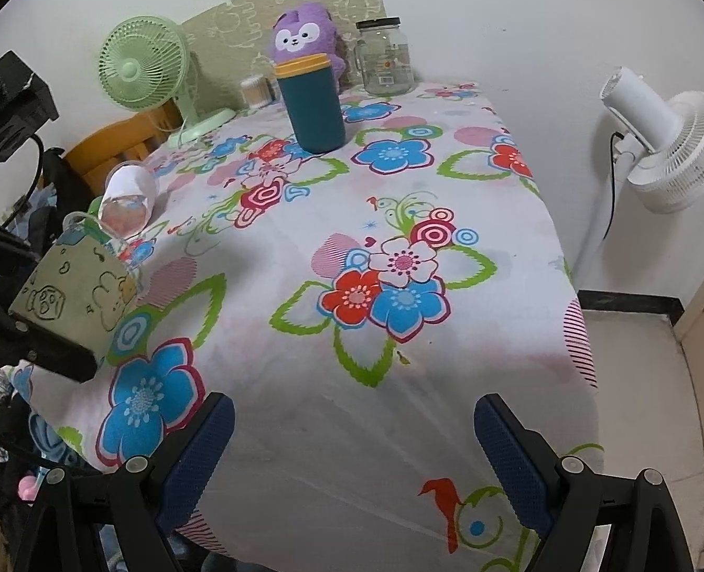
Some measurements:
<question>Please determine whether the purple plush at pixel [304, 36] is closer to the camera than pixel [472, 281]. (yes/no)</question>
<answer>No.</answer>
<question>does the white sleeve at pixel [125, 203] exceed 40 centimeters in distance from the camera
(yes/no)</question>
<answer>No.</answer>
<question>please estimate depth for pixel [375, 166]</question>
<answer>The camera is 28.5 centimeters from pixel [375, 166].</answer>
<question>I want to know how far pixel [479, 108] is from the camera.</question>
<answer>Somewhere near 38.2 centimeters.</answer>
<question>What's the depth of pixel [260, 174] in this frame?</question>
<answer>32.8 centimeters or so.</answer>
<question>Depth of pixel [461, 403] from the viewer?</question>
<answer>Roughly 12.5 centimeters.</answer>
